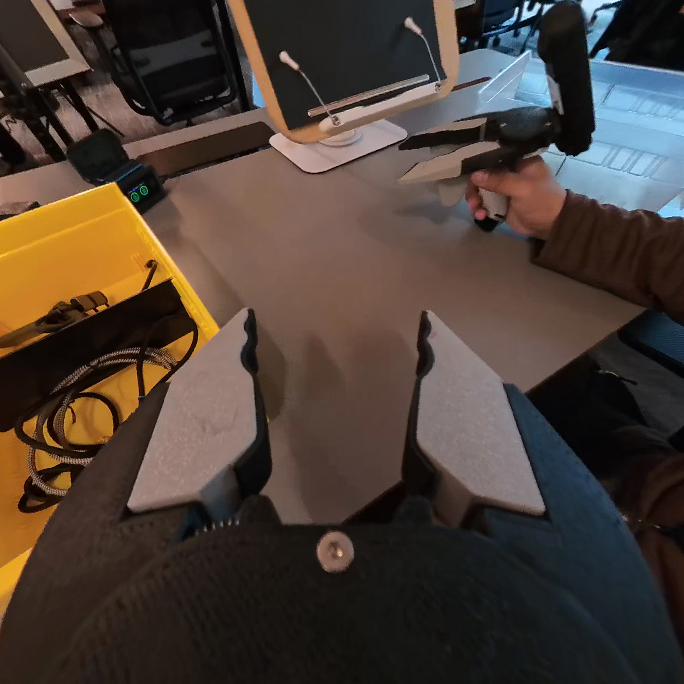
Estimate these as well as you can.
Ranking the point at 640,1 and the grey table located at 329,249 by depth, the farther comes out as the point at 640,1.
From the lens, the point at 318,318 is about 14 inches away.
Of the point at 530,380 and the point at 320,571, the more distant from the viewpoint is the point at 530,380.
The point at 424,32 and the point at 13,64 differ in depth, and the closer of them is the point at 424,32.
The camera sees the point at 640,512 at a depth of 11 inches.
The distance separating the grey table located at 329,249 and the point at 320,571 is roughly 15 inches.
